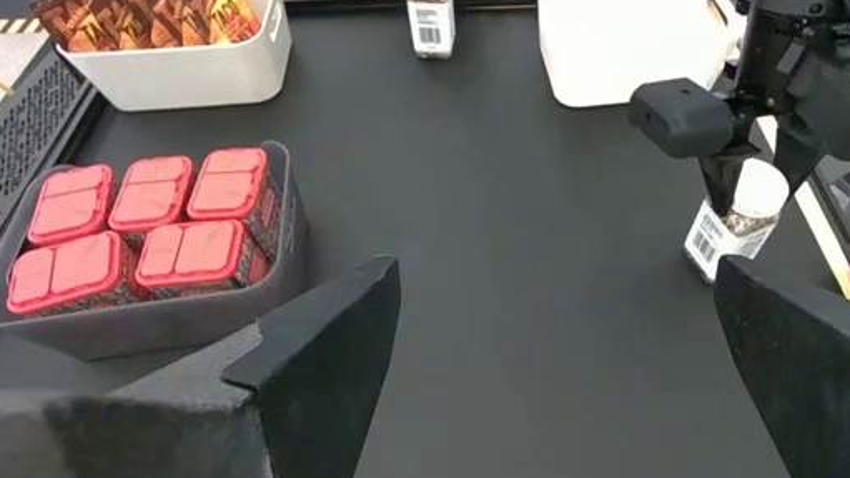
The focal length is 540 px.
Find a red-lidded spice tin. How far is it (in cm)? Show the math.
Position in the image: (203, 257)
Opposite edges: (196, 223), (205, 292)
Apparent size = √((205 − 196)² + (292 − 223)²) = 70 px
Physical size ≈ 5.0 cm
Depth = focal length × physical size / apparent size = 540 × 5.0 / 70 = 38.6 cm
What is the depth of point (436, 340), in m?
0.420
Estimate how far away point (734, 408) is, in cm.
38.9
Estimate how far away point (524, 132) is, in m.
0.558
